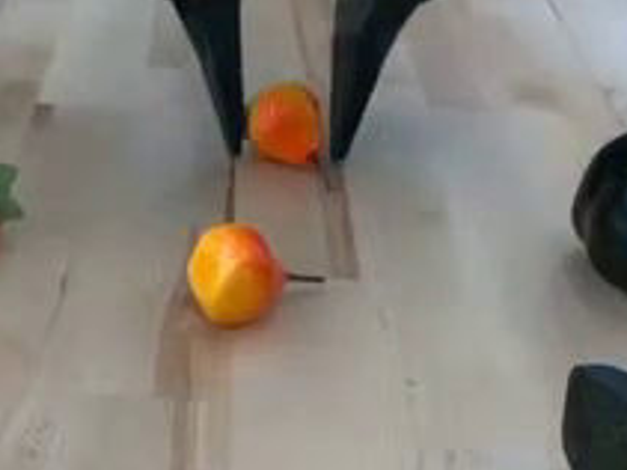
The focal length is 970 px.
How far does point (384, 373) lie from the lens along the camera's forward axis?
0.283 m

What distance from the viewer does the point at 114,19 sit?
461mm

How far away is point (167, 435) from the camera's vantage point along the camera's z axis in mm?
253

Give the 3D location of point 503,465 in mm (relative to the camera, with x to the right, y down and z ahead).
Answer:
(49, 61, 263)

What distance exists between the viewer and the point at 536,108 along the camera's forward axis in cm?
43.6

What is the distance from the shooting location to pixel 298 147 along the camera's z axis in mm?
376

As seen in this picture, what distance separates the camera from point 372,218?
343mm

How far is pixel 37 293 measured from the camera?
0.954 feet

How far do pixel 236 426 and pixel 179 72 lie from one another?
8.10 inches

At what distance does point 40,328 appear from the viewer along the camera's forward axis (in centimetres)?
27.8

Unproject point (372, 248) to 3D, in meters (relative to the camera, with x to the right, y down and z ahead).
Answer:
(0.018, 0.004, 0.330)

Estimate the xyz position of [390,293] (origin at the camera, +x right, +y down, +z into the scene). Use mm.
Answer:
(23, 18, 313)

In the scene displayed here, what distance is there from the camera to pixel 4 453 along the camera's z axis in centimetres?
24.2
